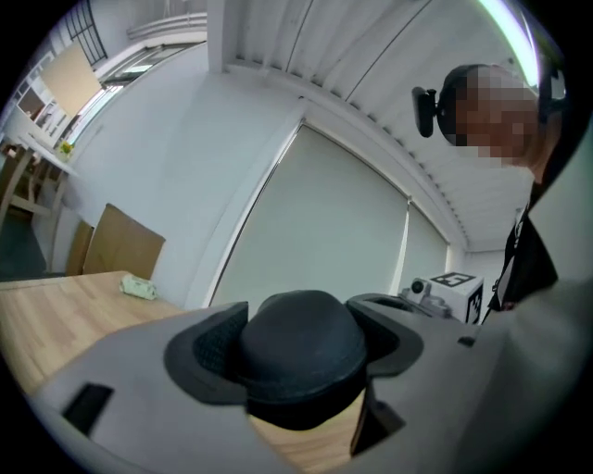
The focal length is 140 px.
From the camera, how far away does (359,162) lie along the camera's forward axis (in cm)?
133.2

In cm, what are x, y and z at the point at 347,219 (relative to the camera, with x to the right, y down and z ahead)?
(43.9, -13.5, 116.8)

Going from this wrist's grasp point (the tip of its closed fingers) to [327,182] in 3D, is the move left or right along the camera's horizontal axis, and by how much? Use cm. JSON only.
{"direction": "right", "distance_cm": 25.5}

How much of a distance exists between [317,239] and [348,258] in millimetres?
331

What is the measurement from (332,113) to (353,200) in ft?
3.01

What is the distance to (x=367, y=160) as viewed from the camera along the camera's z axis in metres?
1.35

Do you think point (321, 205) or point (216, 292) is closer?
point (216, 292)

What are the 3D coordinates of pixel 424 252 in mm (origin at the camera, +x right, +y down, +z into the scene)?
(1759, 234, 1524)

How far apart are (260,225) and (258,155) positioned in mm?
473

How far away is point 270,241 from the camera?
94.5 centimetres

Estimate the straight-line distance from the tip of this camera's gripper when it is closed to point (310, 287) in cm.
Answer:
94.0

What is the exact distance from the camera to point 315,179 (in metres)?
1.13

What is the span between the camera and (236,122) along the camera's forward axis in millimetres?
817

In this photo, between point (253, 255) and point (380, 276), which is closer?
point (253, 255)

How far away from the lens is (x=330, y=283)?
1037 millimetres

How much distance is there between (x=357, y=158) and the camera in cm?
133.2

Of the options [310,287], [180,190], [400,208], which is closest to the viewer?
[180,190]

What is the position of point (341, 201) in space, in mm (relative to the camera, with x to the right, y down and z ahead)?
(386, -300, 1176)

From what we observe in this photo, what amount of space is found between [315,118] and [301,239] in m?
1.24

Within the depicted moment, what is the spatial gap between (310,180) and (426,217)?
1.89m

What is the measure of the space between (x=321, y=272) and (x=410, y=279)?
1238mm

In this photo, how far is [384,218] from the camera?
132.6 cm

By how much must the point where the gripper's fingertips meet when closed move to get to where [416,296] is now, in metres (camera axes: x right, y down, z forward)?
(0.143, 0.025, 0.027)

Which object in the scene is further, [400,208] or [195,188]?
[400,208]

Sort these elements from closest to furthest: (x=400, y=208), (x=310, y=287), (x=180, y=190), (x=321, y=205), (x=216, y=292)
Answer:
(x=180, y=190) → (x=216, y=292) → (x=310, y=287) → (x=321, y=205) → (x=400, y=208)

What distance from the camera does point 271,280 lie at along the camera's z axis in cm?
90.7

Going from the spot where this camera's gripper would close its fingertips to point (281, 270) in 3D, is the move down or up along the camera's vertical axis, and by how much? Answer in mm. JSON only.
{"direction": "down", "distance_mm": 191}
